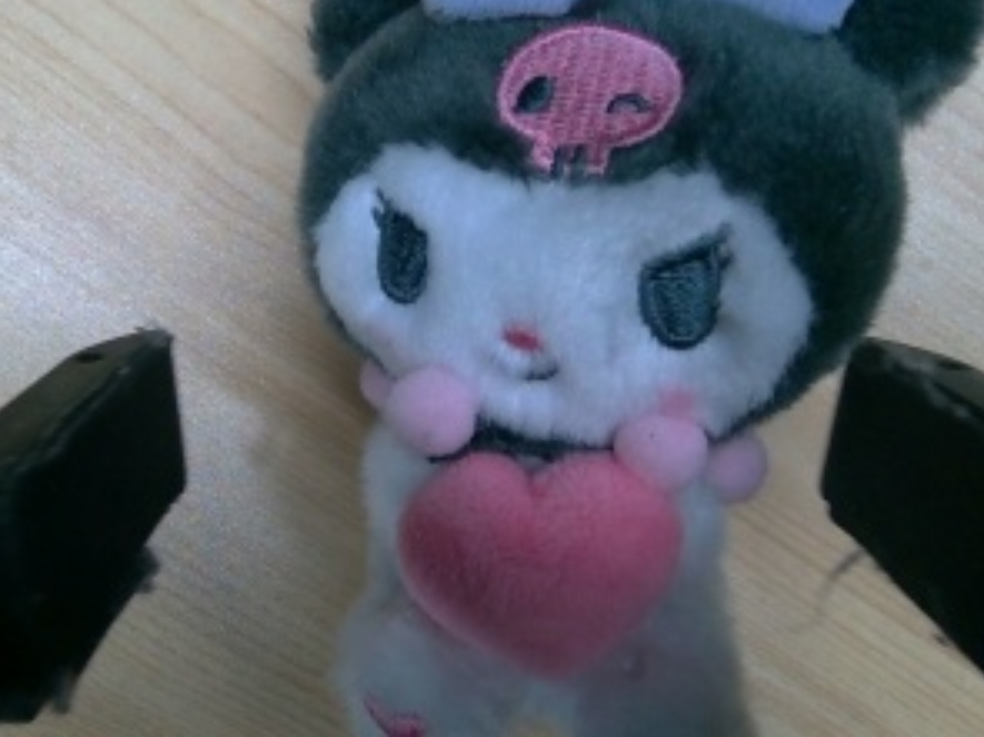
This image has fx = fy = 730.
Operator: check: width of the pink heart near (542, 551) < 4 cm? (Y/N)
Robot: Y.
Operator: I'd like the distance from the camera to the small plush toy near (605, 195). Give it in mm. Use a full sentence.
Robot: The camera sees the small plush toy near (605, 195) at a depth of 73 mm.
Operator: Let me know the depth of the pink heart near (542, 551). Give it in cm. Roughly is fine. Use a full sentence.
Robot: From the viewpoint of this photo, the pink heart near (542, 551) is 8 cm away.
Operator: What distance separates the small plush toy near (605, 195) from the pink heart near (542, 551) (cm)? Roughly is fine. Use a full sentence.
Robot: The real-world distance between the small plush toy near (605, 195) and the pink heart near (542, 551) is approximately 4 cm.
